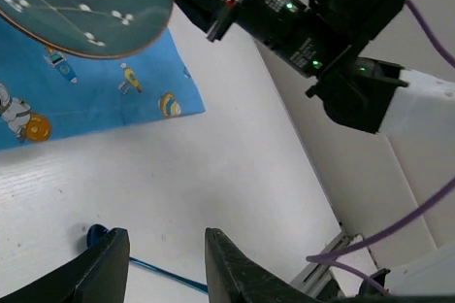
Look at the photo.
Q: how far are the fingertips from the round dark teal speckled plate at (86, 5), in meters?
0.26
